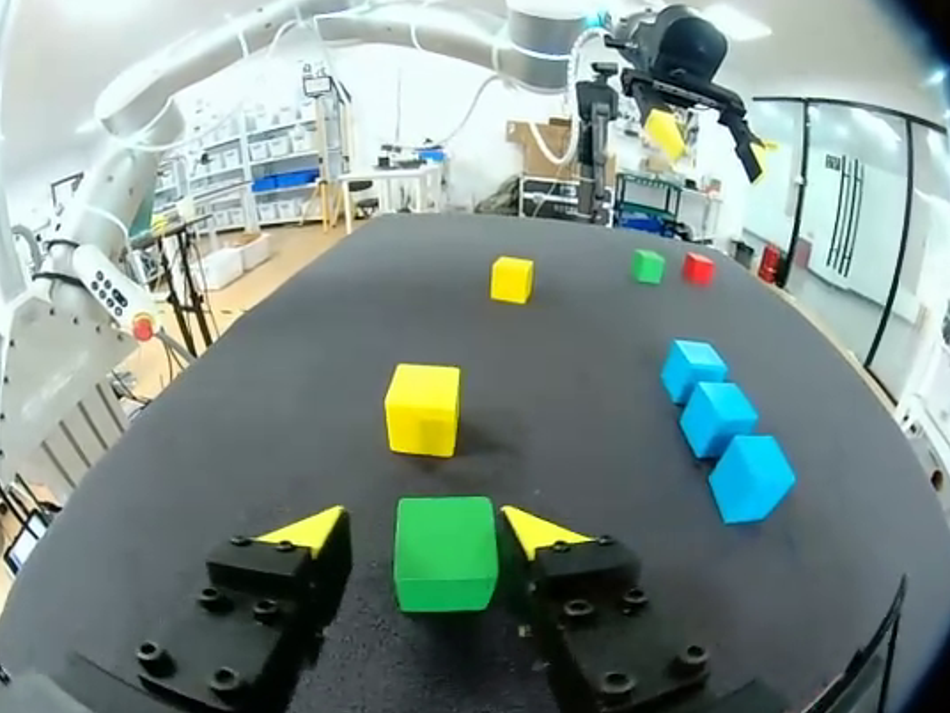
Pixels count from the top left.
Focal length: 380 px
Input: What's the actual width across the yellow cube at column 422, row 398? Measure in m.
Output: 0.031 metres
